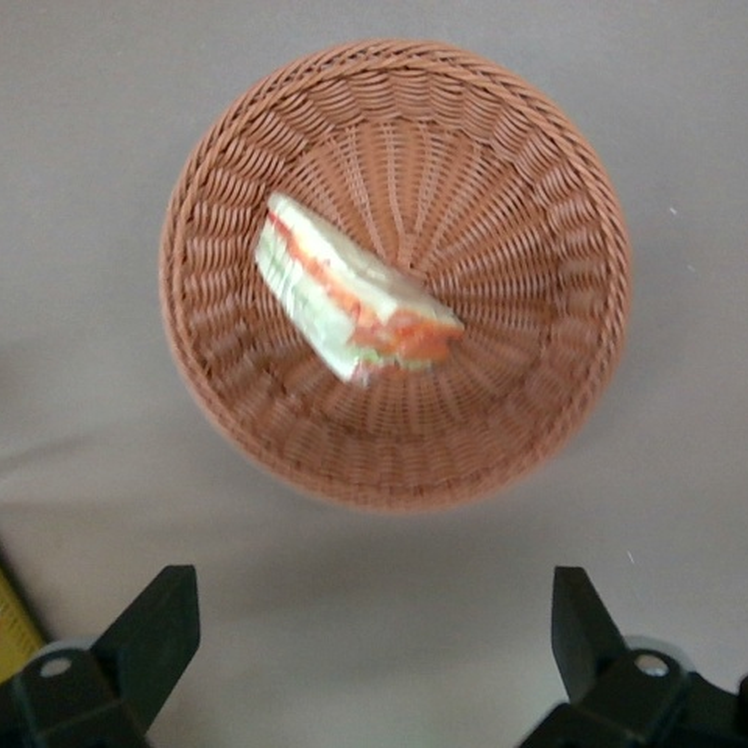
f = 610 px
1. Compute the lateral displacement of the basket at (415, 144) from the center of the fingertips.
right 7 mm
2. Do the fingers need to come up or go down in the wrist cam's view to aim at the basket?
up
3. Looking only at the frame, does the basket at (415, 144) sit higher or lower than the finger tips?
higher
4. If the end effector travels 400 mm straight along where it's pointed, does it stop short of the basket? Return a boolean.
false
